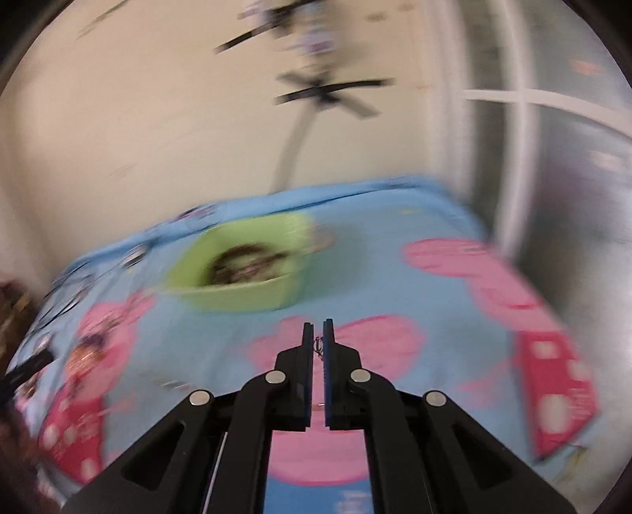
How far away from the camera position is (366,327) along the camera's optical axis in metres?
0.225

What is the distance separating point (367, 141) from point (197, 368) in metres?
0.508

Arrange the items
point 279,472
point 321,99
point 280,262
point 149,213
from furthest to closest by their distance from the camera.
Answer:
point 149,213 > point 321,99 > point 280,262 > point 279,472

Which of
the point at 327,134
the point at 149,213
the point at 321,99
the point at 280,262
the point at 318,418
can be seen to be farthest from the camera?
the point at 149,213

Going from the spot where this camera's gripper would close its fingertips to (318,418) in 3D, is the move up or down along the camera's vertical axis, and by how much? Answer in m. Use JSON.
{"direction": "down", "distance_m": 0.078}

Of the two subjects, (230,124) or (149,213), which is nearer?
(230,124)

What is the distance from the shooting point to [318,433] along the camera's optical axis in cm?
15.3

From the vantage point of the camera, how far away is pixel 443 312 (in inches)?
8.55

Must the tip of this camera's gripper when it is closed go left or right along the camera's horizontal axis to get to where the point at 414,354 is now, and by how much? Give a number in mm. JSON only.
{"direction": "right", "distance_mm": 83}

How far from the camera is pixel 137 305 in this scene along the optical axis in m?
0.310

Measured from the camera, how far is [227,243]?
375 millimetres

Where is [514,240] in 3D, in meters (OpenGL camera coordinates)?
(0.329, 0.050, -0.305)

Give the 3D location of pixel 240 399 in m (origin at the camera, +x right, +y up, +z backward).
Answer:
(-0.023, -0.039, -0.063)

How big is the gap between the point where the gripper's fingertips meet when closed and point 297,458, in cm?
10.3

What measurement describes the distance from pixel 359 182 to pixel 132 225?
58.0 cm

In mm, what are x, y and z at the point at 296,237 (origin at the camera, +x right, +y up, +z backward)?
(-31, 47, -348)

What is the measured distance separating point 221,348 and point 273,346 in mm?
59

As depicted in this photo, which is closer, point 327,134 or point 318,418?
point 318,418

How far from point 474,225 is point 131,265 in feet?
2.343

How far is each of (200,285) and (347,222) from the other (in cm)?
25.6

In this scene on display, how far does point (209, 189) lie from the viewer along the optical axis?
486mm

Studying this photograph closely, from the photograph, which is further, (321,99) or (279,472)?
(321,99)

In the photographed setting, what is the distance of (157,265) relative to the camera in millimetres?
405

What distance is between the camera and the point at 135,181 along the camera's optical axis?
437 millimetres

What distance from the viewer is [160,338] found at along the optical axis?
0.820 feet

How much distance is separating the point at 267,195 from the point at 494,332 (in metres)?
0.469

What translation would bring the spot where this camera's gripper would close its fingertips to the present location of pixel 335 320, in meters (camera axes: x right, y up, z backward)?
(0.017, -0.014, -0.110)
